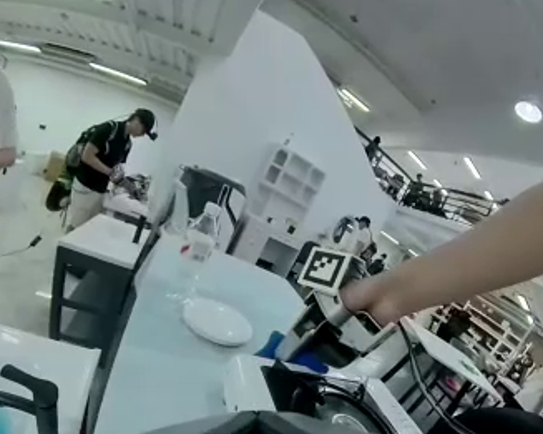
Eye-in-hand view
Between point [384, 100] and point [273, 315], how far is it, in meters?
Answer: 8.77
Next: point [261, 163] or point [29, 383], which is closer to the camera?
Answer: point [29, 383]
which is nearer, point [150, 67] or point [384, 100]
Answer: point [150, 67]
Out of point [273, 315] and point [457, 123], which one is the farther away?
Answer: point [457, 123]
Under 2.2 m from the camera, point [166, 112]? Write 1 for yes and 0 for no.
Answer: 0
